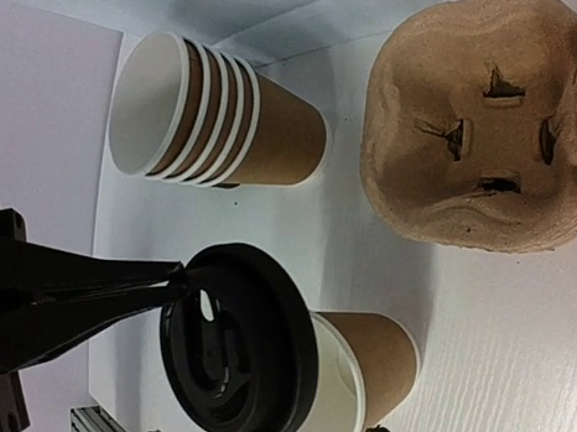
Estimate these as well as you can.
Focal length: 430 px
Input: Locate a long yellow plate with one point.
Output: This image doesn't seem to have a long yellow plate in it.
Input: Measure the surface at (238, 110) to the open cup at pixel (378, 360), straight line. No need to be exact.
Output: approximately 0.15m
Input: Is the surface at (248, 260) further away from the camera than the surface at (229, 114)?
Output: no
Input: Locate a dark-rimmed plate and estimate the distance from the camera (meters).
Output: I can't answer that: there isn't a dark-rimmed plate in the photo.
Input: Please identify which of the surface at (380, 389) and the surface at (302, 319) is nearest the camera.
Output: the surface at (302, 319)
